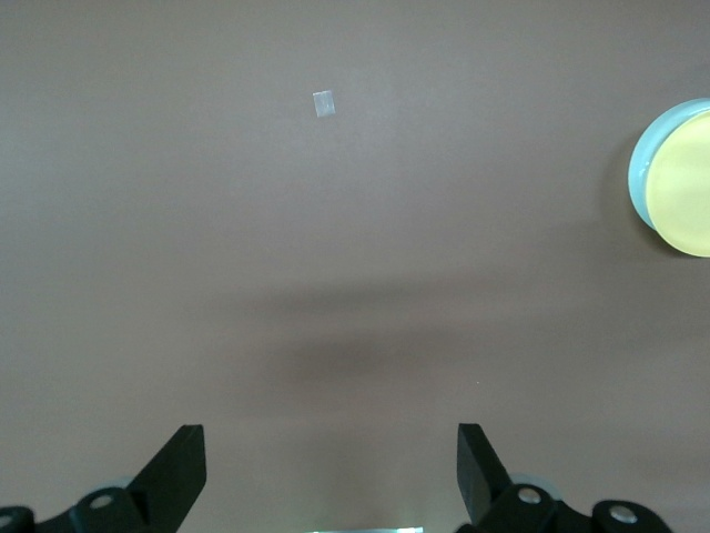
Input: how far away is point (125, 280) from the camera in this shot
A rough figure will do.
Output: Around 24in.
Input: how far away is point (386, 202) from the camera in this shot
A rough figure will do.
Output: Around 23in.
Input: how far away is point (534, 464) from the camera in this shot
A rough figure will do.
Output: Around 26in.
